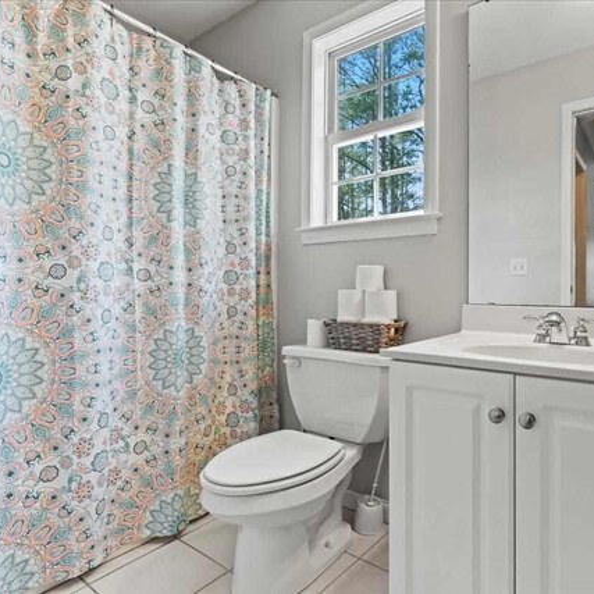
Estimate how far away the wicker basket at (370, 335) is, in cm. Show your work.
Edge pixels: (325, 335), (403, 336)
Real size ~ 30.9 cm
Size in pixels = sqrt((403 - 325)**2 + (336 - 335)**2) = 78 px
Focal length ~ 430 px
Depth = focal length * real size / size in pixels = 430 * 30.9 / 78 = 170.3 cm
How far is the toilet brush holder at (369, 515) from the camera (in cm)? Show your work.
Edge pixels: (370, 495), (370, 536)
Real size ~ 16.7 cm
Size in pixels = 536 - 495 = 41 px
Depth = focal length * real size / size in pixels = 430 * 16.7 / 41 = 175.1 cm
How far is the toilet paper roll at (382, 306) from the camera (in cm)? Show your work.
Edge pixels: (363, 306), (398, 306)
Real size ~ 13.7 cm
Size in pixels = 398 - 363 = 35 px
Depth = focal length * real size / size in pixels = 430 * 13.7 / 35 = 168.3 cm
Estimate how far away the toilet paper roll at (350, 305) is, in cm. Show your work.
Edge pixels: (350, 289), (350, 321)
Real size ~ 13.2 cm
Size in pixels = 321 - 289 = 32 px
Depth = focal length * real size / size in pixels = 430 * 13.2 / 32 = 177.4 cm
